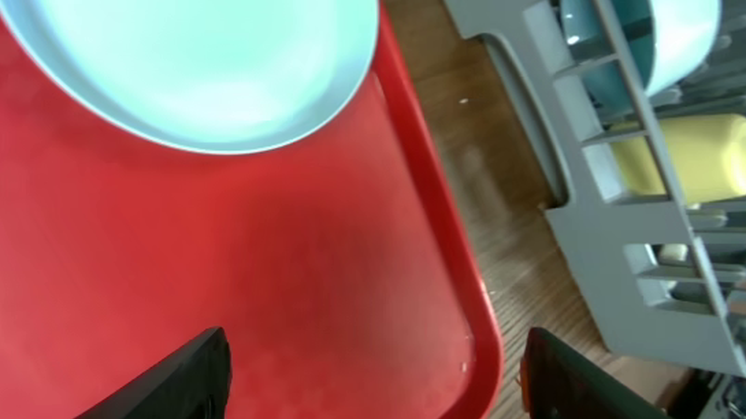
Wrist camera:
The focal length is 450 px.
**Question:** By how much should the gripper move forward to bring its tips level with the yellow cup?
**Answer:** Something like 0.204 m.

**Question:** The yellow cup: left or right of the hand?
**Answer:** Right, as far as I can tell.

